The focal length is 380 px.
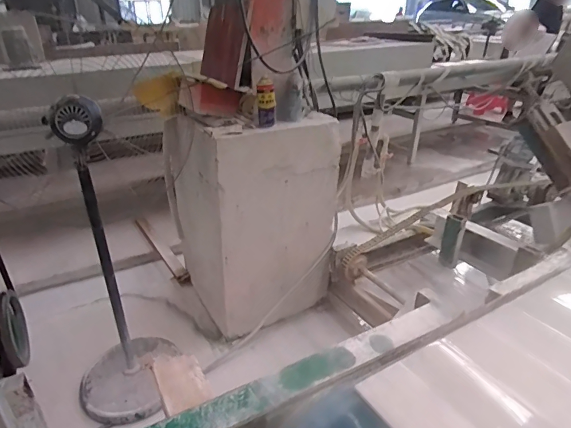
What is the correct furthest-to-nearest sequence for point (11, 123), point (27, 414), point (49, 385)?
point (49, 385)
point (11, 123)
point (27, 414)

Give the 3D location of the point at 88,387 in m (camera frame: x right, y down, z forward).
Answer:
(-0.750, 0.659, 1.406)

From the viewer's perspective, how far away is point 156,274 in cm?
204.2

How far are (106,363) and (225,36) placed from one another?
1376 mm

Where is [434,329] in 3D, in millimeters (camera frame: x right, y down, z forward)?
(299, 234, 803)

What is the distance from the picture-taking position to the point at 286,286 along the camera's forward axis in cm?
167.6

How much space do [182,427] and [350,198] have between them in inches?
87.19

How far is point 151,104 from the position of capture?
149.4 cm

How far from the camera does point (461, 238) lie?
1460 mm

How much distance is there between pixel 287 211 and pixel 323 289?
20.83 inches

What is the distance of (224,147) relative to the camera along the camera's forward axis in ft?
4.28

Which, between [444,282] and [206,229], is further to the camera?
[444,282]

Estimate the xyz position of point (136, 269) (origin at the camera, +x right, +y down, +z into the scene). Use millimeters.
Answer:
(-853, 314, 2125)

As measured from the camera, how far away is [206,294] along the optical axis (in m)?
1.84

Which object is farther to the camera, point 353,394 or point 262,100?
point 262,100

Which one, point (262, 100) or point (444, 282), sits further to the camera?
point (444, 282)

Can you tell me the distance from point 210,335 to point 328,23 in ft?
4.54

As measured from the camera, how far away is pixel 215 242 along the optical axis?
1754 mm

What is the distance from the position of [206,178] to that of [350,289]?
0.84 metres

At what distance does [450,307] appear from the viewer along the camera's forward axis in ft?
2.86

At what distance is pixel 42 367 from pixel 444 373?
1.59 meters

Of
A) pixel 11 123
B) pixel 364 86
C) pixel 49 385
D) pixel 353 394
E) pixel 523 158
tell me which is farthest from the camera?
pixel 523 158

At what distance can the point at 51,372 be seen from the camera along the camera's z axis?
5.003ft
